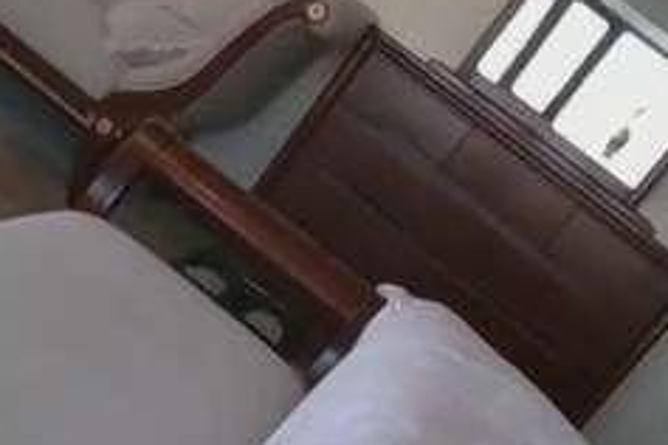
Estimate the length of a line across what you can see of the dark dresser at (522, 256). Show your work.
Real size ≈ 112.3 cm
Edges: (316, 107), (647, 347)
Apparent size = √((647 − 316)² + (347 − 107)²) = 409 px
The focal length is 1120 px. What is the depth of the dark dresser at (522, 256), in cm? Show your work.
Distance = focal length × real size ÷ apparent size = 1120 × 112.3 ÷ 409 = 307.5 cm
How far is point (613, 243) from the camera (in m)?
3.011
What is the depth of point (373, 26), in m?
3.057
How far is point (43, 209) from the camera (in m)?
2.814
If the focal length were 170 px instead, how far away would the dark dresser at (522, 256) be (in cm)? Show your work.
Distance = focal length × real size ÷ apparent size = 170 × 112.3 ÷ 409 = 46.7 cm
